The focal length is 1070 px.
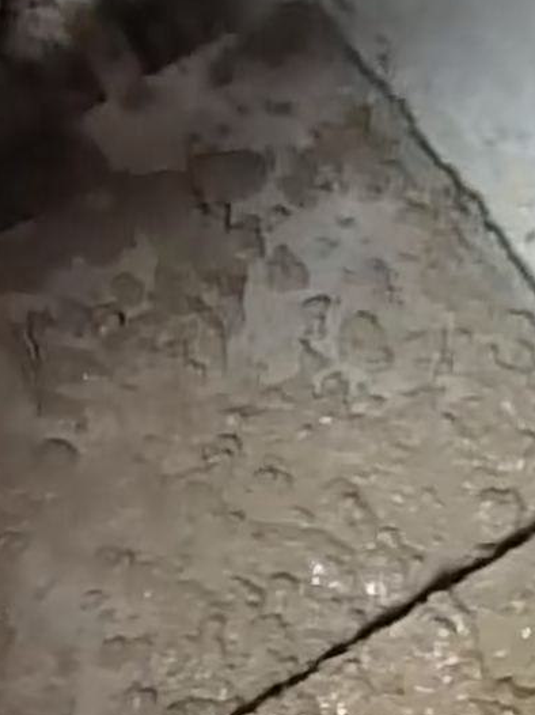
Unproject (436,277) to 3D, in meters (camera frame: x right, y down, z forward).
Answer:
(0.114, -0.054, 0.755)

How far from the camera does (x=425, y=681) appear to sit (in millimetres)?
617

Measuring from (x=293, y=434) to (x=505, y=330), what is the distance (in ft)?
0.528

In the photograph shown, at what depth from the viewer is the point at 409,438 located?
2.320 ft

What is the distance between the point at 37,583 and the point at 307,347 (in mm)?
236

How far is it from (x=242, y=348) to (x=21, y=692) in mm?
263

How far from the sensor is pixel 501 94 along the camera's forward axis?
27.88 inches

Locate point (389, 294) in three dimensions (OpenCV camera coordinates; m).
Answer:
(0.082, -0.043, 0.750)

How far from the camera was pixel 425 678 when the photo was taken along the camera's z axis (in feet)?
2.028

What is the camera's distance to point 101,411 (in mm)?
696

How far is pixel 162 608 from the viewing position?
2.141 feet

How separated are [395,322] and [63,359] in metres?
0.226

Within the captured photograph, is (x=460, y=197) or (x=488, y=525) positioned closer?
(x=488, y=525)

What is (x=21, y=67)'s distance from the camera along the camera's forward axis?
106.9 cm

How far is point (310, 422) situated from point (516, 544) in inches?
5.77

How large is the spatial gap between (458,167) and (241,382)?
246 mm

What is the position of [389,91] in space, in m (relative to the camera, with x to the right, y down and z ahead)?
(0.089, -0.197, 0.819)

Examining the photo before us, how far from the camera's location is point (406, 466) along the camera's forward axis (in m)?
0.699

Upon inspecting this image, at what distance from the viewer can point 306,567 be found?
66.7 centimetres

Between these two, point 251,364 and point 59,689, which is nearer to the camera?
point 59,689

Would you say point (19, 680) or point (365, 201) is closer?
point (19, 680)
